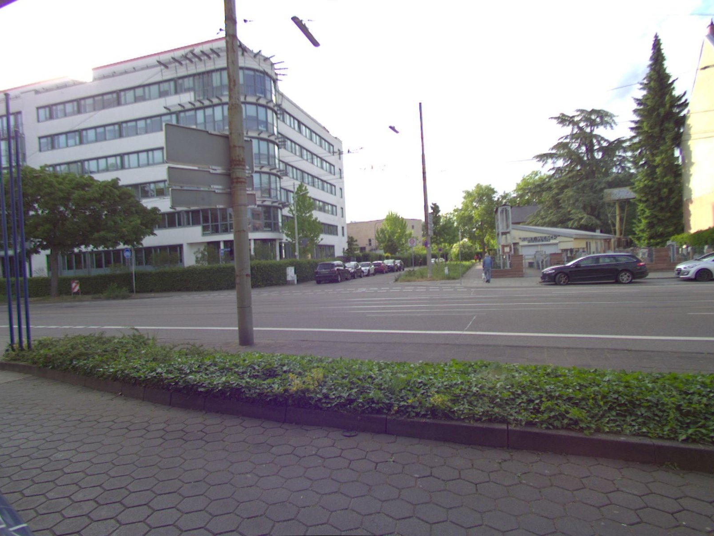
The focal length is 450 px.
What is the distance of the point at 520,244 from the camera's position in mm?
43882

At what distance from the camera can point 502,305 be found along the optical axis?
1488 centimetres

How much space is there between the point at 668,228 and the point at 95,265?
5443 centimetres

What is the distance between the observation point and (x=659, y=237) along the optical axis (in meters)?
40.3

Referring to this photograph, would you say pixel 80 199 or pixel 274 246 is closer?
pixel 80 199

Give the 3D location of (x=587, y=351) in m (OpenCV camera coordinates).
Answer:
(3.76, 1.32, 7.51)

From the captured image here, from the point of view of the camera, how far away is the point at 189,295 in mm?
30694

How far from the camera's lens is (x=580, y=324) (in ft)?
34.6

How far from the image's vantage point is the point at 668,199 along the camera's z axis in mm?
40018

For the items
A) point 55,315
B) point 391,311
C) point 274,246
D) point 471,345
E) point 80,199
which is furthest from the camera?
point 274,246

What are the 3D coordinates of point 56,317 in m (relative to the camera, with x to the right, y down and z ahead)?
(-13.43, 2.15, 19.24)

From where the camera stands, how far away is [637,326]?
1009 cm

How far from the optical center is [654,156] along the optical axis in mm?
40850

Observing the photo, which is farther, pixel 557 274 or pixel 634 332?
pixel 557 274

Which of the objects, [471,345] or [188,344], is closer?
[471,345]

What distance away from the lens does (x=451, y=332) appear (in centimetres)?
1037

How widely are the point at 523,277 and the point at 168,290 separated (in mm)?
25075

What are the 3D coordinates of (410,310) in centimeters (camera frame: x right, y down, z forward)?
(175, 137, 1495)

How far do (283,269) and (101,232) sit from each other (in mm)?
13044

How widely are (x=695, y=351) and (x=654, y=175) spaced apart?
39.3 metres

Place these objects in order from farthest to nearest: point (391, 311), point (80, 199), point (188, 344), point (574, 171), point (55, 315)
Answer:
point (574, 171) → point (80, 199) → point (55, 315) → point (391, 311) → point (188, 344)

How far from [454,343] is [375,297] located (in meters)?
11.7

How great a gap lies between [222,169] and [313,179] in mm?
52970
